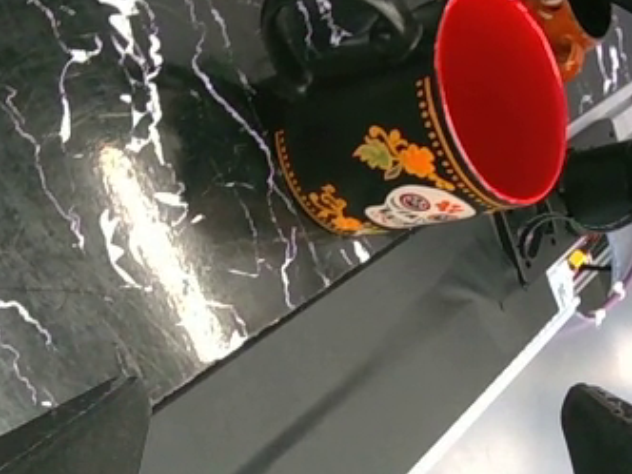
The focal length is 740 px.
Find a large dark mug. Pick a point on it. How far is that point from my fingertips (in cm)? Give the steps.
Where the fingertips would meet: at (354, 398), depth ≈ 14.9 cm
Large dark mug: at (427, 122), depth ≈ 31.5 cm
Forward = object depth − fingertip depth = 31.5 − 14.9 = 16.6 cm
Right of the fingertips ≈ 2.9 cm
Down from the fingertips ≈ -9.5 cm
Distance = √(forward² + right² + down²) = √(16.6² + 2.9² + (-9.5)²) = 19.3 cm
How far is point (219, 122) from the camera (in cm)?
36.4
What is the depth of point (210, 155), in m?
0.359
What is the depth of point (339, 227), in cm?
40.1
